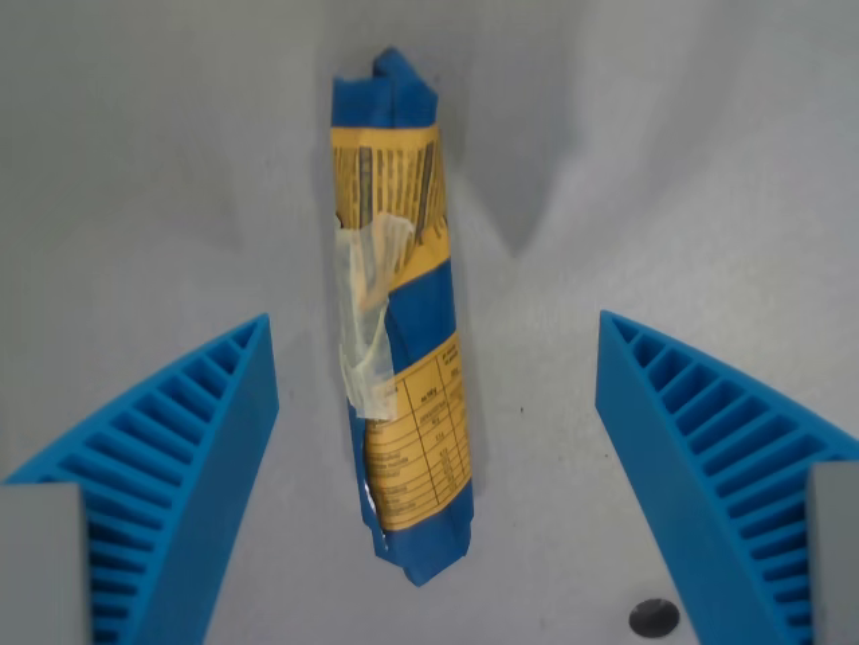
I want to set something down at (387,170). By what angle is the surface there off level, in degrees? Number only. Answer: 6
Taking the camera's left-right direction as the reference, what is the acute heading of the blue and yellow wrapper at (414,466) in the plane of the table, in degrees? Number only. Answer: 85
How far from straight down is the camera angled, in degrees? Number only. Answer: 22
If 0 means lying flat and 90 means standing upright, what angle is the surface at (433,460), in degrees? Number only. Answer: 43
